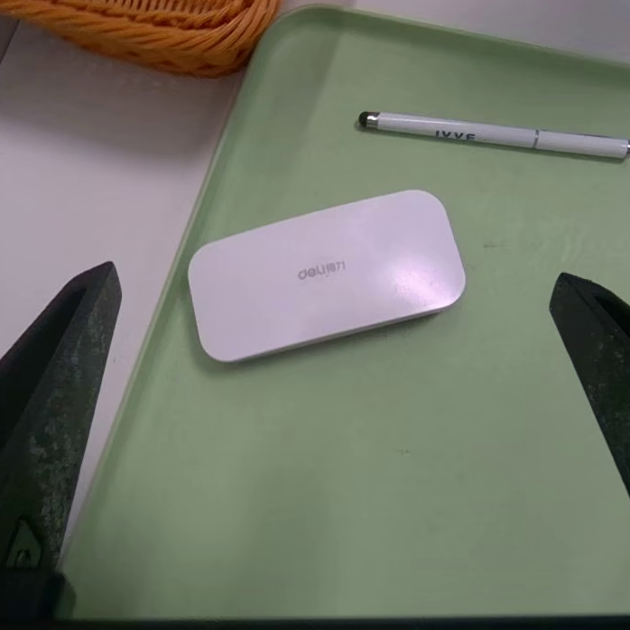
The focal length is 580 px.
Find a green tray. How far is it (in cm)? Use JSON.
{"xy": [369, 473], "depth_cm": 28.3}
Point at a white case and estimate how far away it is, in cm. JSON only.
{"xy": [345, 270], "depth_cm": 27.4}
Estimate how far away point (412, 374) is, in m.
0.289
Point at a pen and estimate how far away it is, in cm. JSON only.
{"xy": [537, 139], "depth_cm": 29.6}
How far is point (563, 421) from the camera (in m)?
0.273
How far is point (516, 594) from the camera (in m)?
0.262
